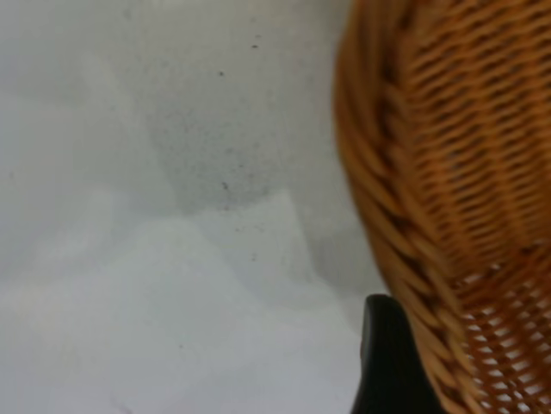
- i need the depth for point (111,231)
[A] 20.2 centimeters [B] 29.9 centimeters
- [A]
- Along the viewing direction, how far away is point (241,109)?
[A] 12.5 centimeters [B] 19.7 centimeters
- [B]
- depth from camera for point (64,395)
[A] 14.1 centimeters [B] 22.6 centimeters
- [B]
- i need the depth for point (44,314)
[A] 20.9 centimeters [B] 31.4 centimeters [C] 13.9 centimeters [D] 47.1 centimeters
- [A]
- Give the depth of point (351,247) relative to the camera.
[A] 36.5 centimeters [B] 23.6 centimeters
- [B]
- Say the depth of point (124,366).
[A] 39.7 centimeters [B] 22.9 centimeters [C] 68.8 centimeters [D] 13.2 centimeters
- [B]
